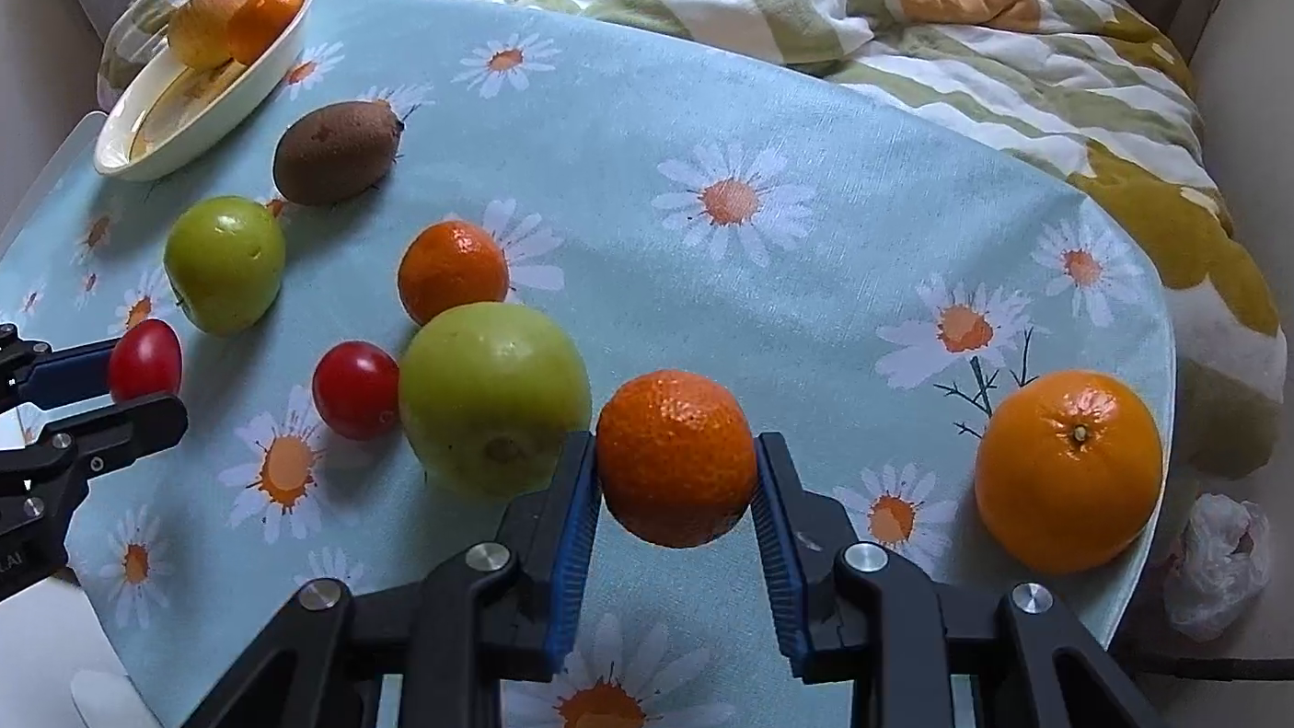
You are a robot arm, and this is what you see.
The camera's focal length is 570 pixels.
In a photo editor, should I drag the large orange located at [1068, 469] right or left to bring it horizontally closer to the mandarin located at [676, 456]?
Left
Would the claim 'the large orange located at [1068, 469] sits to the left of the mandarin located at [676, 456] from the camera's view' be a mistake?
Yes
